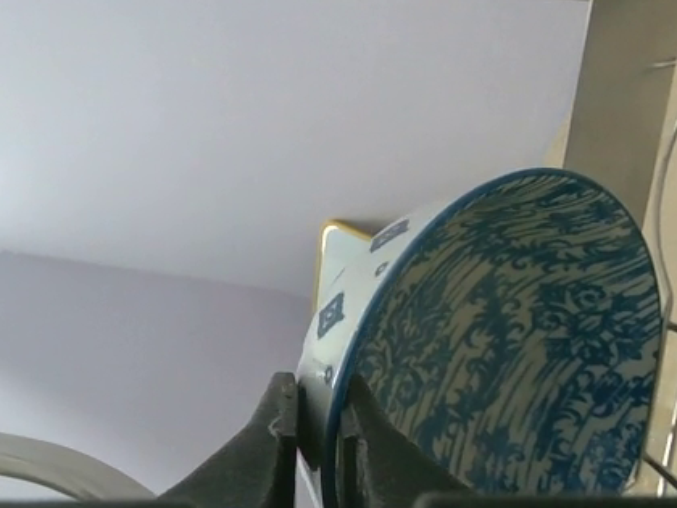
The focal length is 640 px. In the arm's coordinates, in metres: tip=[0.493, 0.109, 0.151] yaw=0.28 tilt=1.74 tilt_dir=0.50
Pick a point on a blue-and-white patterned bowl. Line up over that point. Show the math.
Blue-and-white patterned bowl: at (497, 320)
Spot straight below the gripper: right of the picture
Error right in the picture ~ 0.036 m, ignoring height (the point only appears left of the landing spot because of the viewpoint)
Error up in the picture ~ 0.020 m
Picture right, in the arm's axes = (cos(yaw), sin(yaw)) = (cos(0.28), sin(0.28)) = (0.961, 0.276)
Picture up, in the arm's axes = (-sin(yaw), cos(yaw)) = (-0.276, 0.961)
Move = error right * picture right + error up * picture up = 0.036 * (0.961, 0.276) + 0.020 * (-0.276, 0.961) = (0.029, 0.029) m
Target = tip + move = (0.493, 0.109) + (0.029, 0.029) = (0.522, 0.138) m
Distance to move = sqrt(0.029**2 + 0.029**2) = 0.041 m
Lined up before the move (within 0.02 m)? 0.041 >= 0.02, so no
